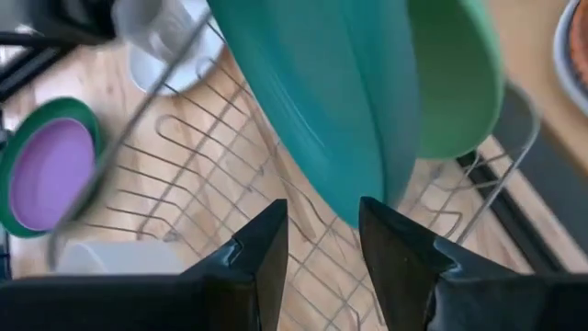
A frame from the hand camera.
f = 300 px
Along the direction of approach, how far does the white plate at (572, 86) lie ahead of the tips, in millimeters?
219 millimeters
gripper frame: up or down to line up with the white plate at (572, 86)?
Up
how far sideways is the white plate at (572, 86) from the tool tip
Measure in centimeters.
Right by 27.4 centimeters
